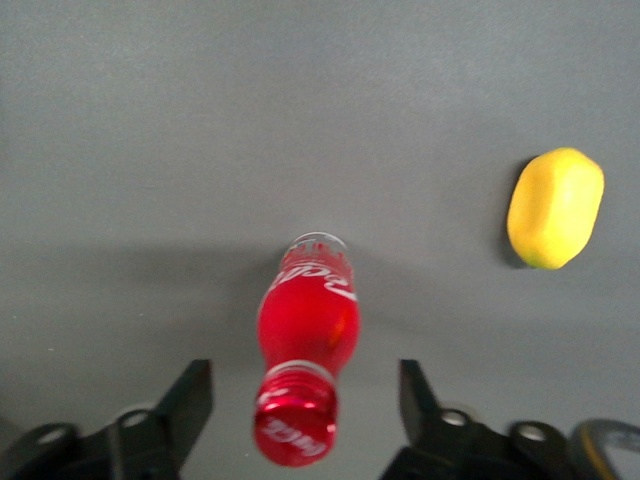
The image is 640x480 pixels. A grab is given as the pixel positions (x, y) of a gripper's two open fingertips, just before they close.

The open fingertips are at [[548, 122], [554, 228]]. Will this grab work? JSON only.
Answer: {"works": false, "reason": "finger_hits_object"}

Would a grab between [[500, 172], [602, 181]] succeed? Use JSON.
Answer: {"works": true}

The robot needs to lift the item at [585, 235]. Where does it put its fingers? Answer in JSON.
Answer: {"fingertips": [[482, 209], [598, 225]]}

